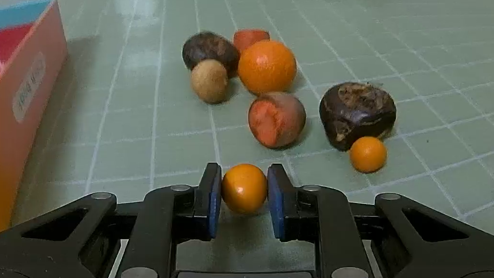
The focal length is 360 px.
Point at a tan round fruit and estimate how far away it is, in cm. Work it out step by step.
Position in the image: (209, 81)
Opposite edges: (209, 59), (209, 104)
Span in pixels = 104 - 59 = 45 px
Actual span ≈ 2.9 cm
Depth = focal length · actual span / span in pixels = 360 · 2.9 / 45 = 23.2 cm
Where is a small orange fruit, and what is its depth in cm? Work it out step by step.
Position in the image: (244, 188)
Opposite edges: (244, 163), (244, 214)
Span in pixels = 214 - 163 = 51 px
Actual span ≈ 2.2 cm
Depth = focal length · actual span / span in pixels = 360 · 2.2 / 51 = 15.5 cm
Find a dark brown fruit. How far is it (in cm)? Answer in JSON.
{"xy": [358, 115], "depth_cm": 18.6}
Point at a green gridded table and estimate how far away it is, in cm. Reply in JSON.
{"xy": [462, 91], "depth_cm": 23.8}
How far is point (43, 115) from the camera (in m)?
0.24
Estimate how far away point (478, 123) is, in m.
0.20
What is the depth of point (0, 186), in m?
0.15
